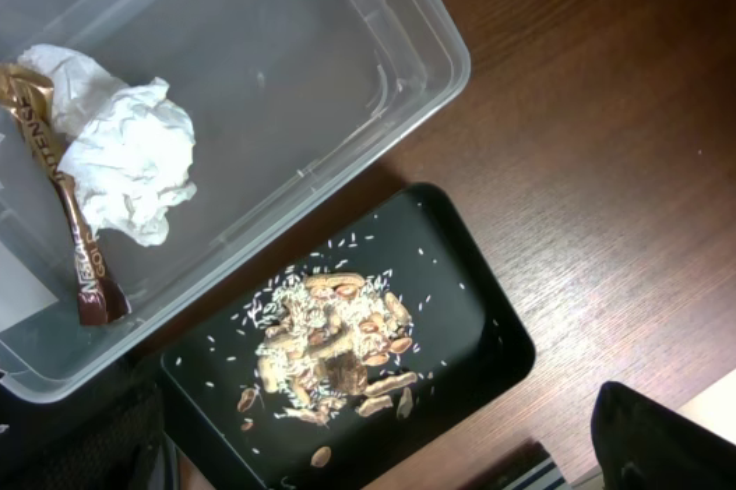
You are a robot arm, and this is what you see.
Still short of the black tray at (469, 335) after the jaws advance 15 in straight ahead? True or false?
False
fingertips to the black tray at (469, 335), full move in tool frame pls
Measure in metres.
Right 0.082 m, down 0.173 m and forward 0.255 m
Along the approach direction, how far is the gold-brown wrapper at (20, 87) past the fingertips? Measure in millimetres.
About 210 mm
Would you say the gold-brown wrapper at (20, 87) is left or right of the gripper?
Left
